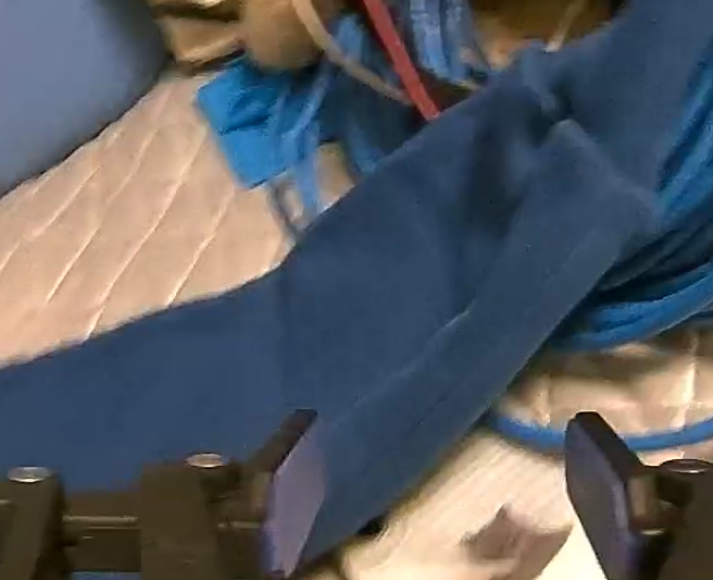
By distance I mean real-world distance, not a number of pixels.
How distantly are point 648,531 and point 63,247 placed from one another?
40.2 centimetres

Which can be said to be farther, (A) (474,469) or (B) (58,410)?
(B) (58,410)

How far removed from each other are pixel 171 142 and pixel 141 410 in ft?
0.66

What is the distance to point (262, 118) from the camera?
0.43 m

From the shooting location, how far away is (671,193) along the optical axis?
8.33 inches

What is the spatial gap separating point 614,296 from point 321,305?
11.5cm

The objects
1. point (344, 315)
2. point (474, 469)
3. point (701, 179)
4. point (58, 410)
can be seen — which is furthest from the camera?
point (58, 410)

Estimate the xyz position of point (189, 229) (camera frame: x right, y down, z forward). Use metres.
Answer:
(-0.084, -0.030, 0.402)

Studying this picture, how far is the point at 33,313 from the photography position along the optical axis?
402 mm

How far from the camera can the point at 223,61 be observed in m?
0.49

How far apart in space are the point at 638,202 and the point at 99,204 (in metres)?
0.34

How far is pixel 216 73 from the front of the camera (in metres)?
0.48

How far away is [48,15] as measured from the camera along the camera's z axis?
1.562 feet

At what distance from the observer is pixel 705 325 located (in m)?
0.24

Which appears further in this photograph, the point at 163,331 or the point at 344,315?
the point at 163,331

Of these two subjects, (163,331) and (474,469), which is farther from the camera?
(163,331)

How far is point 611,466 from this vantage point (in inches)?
4.12

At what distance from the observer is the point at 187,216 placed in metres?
0.41

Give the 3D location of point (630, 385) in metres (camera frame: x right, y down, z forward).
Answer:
(0.084, 0.031, 0.243)

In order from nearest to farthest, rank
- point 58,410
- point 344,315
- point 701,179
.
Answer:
point 701,179
point 344,315
point 58,410

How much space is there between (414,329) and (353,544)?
7.7 centimetres

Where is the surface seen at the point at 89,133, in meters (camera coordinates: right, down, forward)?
(-0.180, -0.101, 0.520)

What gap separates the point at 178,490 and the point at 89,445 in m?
0.24
